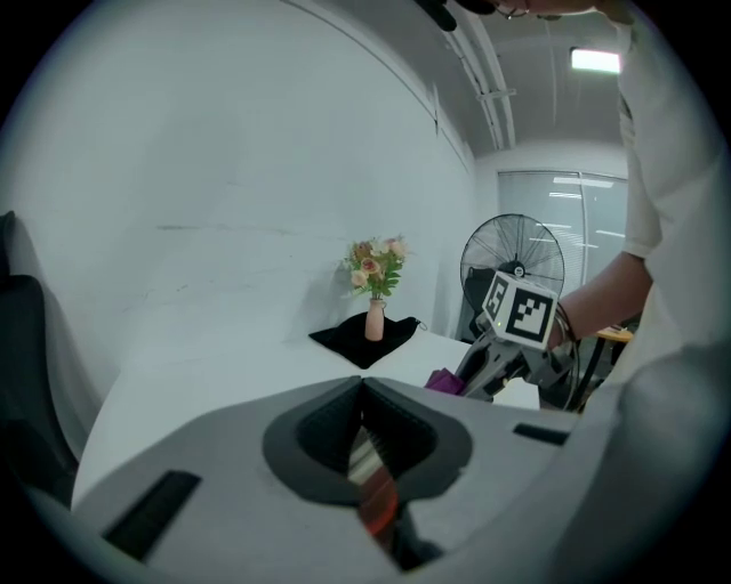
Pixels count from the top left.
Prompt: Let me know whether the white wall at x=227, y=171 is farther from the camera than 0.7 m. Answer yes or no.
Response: no

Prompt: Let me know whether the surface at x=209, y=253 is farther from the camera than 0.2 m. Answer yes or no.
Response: yes

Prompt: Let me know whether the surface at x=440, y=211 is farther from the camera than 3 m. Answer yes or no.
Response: no

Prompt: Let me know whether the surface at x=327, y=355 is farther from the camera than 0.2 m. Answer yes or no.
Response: yes

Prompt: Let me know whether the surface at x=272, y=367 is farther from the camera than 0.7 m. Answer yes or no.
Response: no

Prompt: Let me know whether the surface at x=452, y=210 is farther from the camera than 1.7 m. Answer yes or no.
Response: no

